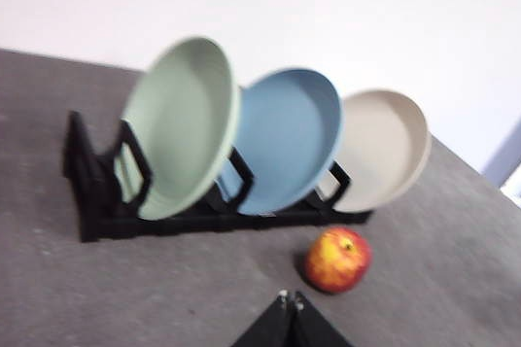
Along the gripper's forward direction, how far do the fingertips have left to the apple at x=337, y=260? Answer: 12.3 inches
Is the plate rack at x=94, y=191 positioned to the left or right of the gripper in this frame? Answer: left
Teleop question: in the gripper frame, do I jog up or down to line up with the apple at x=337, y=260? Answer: down
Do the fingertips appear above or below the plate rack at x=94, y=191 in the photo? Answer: below
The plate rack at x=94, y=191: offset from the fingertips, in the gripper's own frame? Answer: 7.1 inches to the left, 1.9 inches down, 10.8 inches forward
